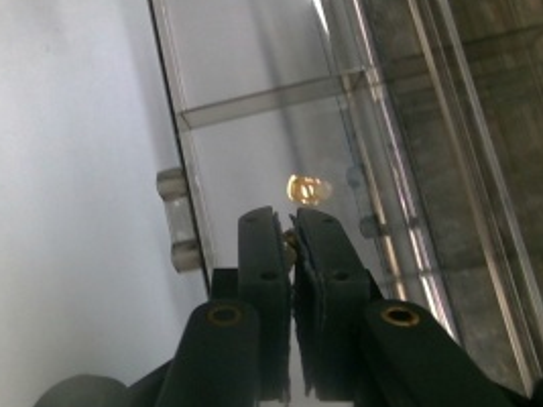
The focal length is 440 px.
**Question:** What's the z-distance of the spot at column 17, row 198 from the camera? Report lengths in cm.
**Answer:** 23.0 centimetres

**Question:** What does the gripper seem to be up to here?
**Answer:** It seems to be handling small shiny items at a clear compartment case, either picking them up or putting them away.

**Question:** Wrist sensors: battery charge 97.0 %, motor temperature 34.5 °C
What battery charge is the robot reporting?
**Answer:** The battery charge is 97.0 %.

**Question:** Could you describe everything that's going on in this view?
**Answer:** A black two-fingered gripper reaches over a clear plastic case with compartments, where a small shiny gold-coloured item is lying. The case rests on a pale surface, and a darker, brownish-grey area shows through the clear plastic on the right.

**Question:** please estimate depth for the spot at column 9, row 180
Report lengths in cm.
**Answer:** 23.2 centimetres

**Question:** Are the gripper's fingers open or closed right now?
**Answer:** The fingers are closed or very nearly so, with only a narrow gap between them.

